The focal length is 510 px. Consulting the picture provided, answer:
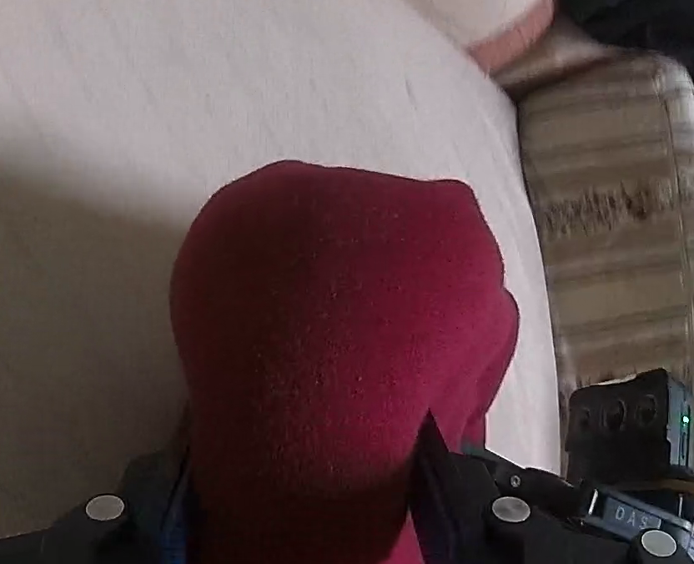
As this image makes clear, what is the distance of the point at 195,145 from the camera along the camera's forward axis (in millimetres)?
261

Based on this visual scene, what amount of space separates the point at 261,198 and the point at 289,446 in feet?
0.17

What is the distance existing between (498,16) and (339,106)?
0.38 m

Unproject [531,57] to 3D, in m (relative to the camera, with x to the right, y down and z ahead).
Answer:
(0.298, -0.355, 0.725)

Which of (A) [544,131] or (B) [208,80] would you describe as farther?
(A) [544,131]

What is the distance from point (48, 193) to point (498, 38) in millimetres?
663

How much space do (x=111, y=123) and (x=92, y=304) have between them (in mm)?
88

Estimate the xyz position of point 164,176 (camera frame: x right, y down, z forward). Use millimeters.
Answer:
(-90, -53, 241)

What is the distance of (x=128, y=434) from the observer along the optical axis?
19.9cm

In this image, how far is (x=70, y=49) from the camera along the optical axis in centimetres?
20.3

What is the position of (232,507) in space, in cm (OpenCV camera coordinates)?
(-2.1, 4.3, 8.9)

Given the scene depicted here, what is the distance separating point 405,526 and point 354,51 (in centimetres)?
40.6

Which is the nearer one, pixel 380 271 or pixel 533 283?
pixel 380 271

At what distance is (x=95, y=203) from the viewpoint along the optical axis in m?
0.21

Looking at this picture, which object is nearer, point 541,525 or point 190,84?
point 541,525

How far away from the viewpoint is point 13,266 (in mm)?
171

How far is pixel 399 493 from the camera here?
0.10 m

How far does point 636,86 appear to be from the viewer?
659mm

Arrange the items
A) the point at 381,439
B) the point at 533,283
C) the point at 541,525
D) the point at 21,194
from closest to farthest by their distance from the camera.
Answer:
the point at 541,525
the point at 381,439
the point at 21,194
the point at 533,283

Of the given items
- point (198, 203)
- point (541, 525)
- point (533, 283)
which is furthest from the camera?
point (533, 283)

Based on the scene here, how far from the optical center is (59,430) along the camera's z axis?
0.573 ft

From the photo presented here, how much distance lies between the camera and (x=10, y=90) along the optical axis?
6.95 inches

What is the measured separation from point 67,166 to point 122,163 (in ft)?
0.10
